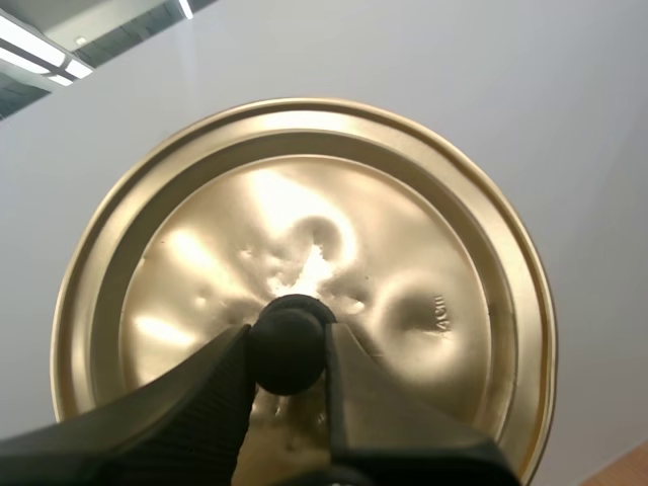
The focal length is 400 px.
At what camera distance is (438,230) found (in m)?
0.141

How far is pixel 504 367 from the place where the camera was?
0.133 metres

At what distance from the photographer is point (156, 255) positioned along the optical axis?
0.482 feet

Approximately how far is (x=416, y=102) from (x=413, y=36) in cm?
6.4

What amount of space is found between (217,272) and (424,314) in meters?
0.076

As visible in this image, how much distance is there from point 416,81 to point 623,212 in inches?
13.28

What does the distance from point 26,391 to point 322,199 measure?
0.448 m

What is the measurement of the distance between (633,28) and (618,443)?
1.879 ft

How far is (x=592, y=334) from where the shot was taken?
0.550 m

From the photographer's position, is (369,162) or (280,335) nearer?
(280,335)

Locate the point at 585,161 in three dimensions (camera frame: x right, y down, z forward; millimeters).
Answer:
(319, -94, 486)

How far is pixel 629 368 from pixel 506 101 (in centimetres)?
44.4

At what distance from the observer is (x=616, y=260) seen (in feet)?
1.736

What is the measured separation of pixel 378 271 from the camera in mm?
141

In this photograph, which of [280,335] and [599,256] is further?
[599,256]

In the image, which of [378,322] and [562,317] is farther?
[562,317]

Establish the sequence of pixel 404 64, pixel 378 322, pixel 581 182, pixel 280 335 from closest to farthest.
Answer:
pixel 280 335
pixel 378 322
pixel 404 64
pixel 581 182

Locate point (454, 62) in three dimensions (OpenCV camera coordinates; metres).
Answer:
(0.133, -0.186, 0.416)

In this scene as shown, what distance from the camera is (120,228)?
0.462 ft

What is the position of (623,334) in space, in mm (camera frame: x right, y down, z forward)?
(422, 140, 561)

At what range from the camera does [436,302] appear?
0.139 metres

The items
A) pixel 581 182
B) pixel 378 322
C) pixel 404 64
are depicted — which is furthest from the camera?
pixel 581 182

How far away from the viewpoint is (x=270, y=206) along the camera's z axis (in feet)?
0.473
